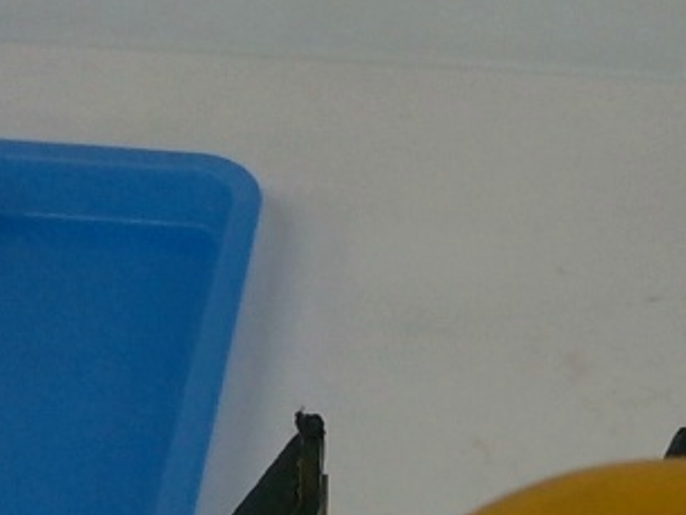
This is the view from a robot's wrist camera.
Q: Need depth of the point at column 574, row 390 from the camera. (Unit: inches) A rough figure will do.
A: ~16 in.
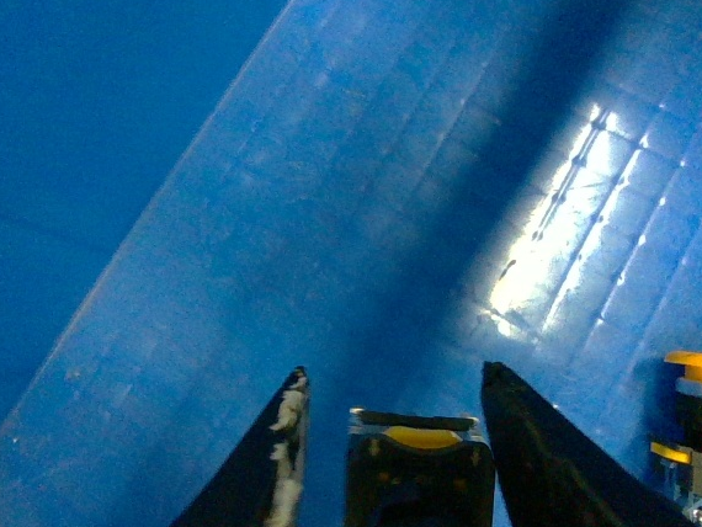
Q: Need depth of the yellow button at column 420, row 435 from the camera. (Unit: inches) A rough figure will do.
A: ~4 in.
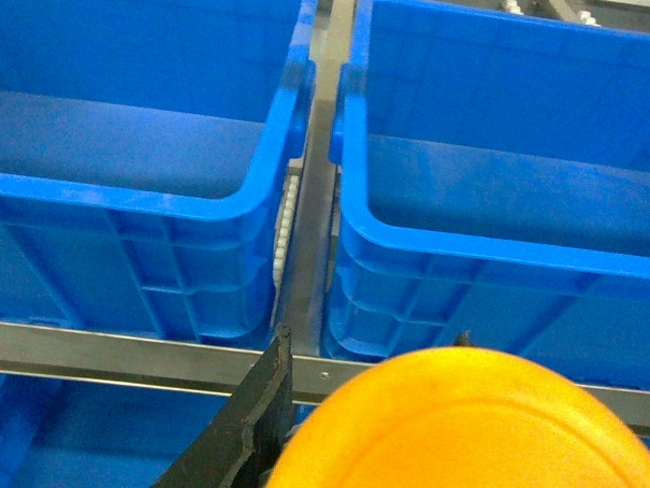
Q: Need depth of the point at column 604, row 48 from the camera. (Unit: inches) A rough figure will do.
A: ~17 in.
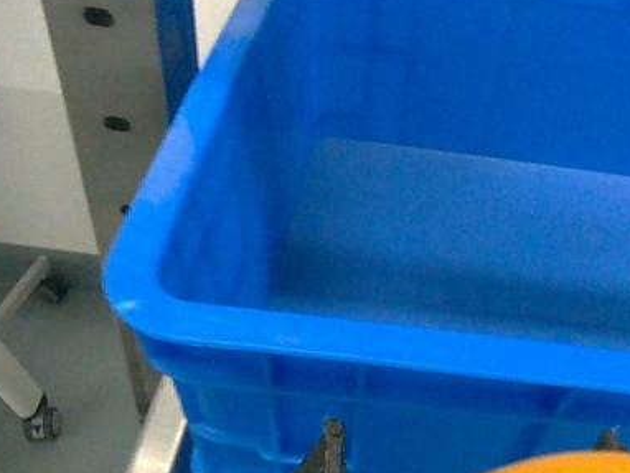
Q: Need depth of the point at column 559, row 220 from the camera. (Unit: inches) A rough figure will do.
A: ~18 in.
